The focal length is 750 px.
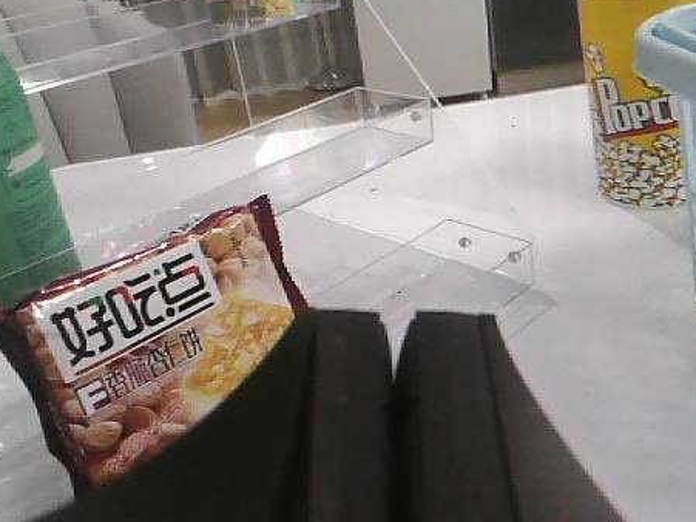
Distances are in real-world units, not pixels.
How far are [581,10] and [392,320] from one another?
28.1 cm

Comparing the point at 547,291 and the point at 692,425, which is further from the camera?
the point at 547,291

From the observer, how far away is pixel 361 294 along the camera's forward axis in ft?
1.818

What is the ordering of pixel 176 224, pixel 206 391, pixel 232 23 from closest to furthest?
pixel 206 391
pixel 176 224
pixel 232 23

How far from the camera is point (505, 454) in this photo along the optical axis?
0.083 meters

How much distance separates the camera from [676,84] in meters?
0.325

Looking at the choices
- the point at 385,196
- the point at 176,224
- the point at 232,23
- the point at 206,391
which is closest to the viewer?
the point at 206,391

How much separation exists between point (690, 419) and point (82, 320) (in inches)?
11.80

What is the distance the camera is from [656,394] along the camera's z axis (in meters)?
0.410

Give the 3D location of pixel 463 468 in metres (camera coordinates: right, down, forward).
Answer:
(0.012, 0.021, 0.081)

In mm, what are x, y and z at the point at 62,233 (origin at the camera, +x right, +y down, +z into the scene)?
(-139, -14, 384)

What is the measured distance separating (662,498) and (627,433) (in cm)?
4.3

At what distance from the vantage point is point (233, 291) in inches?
15.28

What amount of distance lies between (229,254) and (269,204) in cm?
3.8

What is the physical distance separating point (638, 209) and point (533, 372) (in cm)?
22.9

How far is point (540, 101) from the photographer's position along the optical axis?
0.878 metres

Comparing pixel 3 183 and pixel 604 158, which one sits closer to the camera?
pixel 3 183

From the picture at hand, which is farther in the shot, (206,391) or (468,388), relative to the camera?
(206,391)

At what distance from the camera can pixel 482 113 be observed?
2.865ft

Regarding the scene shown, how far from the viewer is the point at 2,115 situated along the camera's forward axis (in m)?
0.342

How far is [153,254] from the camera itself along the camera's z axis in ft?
1.202

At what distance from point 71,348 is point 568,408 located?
252 mm

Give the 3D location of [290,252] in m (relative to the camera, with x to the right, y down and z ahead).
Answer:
(-0.047, -0.007, 0.633)
